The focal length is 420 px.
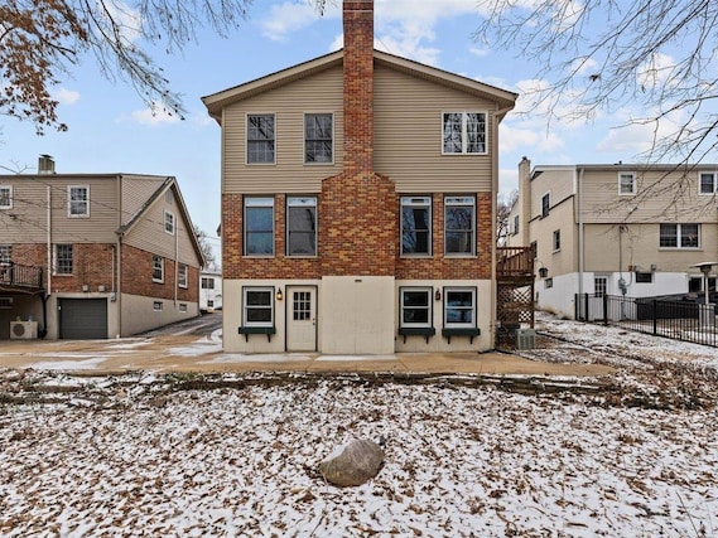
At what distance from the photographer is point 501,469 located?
15.5ft

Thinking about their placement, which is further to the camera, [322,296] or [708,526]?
[322,296]

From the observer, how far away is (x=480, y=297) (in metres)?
11.5

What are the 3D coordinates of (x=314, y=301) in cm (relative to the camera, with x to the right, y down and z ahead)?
(-122, 90, 1154)

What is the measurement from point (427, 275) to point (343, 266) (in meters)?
2.33

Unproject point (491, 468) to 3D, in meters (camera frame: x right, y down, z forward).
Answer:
(1.49, 2.24, 4.74)

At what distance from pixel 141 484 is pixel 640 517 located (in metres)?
4.92

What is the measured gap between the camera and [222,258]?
37.6 ft

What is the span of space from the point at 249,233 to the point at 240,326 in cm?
259

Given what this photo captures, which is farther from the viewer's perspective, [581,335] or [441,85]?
[581,335]

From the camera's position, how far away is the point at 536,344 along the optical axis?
1258 centimetres

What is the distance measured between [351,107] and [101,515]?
10009mm

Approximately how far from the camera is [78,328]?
58.5 feet

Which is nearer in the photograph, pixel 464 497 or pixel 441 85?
pixel 464 497

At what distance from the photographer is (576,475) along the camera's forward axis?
4.55m

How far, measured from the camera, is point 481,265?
453 inches

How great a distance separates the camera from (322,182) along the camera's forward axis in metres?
11.4

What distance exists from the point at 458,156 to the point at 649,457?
853cm

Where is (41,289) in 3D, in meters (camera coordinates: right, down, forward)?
(-13.48, 0.85, 17.63)

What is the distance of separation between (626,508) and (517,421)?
2.08 metres

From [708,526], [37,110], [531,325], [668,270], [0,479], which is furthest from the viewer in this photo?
[668,270]

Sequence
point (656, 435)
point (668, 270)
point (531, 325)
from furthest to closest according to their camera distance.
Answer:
point (668, 270) > point (531, 325) > point (656, 435)

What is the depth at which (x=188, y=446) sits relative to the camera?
17.7 ft
